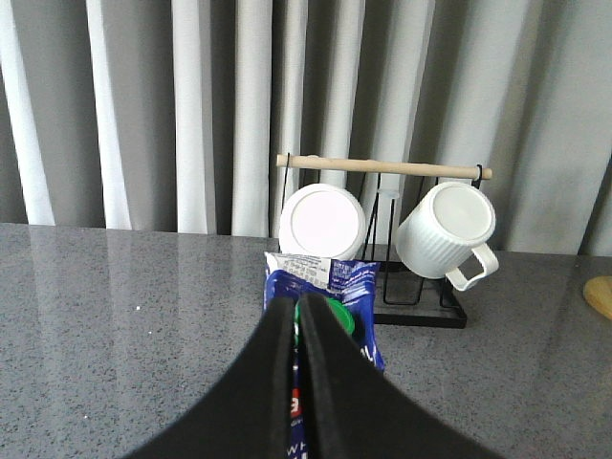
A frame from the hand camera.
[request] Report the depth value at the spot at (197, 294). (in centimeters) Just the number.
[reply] 56.6
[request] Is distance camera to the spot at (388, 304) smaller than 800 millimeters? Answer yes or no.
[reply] Yes.
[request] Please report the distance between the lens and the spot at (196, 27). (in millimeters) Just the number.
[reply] 597
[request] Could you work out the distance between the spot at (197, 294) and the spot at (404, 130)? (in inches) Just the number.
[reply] 13.7
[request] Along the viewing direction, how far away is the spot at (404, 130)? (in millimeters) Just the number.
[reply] 646
